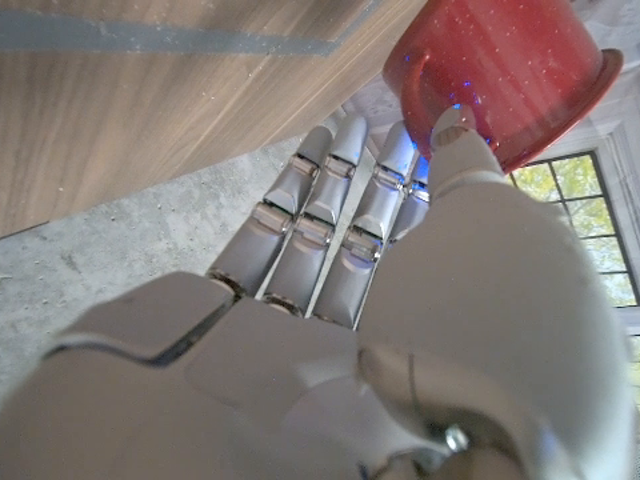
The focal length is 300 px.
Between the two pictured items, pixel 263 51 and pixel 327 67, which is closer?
pixel 263 51

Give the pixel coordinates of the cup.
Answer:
[499,67]

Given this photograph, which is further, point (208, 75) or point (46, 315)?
point (46, 315)

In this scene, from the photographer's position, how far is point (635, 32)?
34.6cm

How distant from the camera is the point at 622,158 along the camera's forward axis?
398mm

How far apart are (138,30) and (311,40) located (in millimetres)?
152

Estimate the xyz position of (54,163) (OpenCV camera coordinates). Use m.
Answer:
(-0.172, -0.046, 0.210)

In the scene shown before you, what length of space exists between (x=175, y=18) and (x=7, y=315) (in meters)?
0.25

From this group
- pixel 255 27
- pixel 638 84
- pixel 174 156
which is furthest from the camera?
pixel 638 84

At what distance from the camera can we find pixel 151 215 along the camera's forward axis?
13.90 inches

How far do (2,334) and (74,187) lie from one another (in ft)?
0.38

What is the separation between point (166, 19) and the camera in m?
0.15

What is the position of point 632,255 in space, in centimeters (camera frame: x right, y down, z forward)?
(50.6, 2.3, 43.6)

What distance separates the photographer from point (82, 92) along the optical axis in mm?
167

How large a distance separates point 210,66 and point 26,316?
0.784 ft

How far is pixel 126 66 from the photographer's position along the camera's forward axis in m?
0.17

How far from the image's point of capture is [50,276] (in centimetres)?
27.9

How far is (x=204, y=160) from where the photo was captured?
1.274 ft
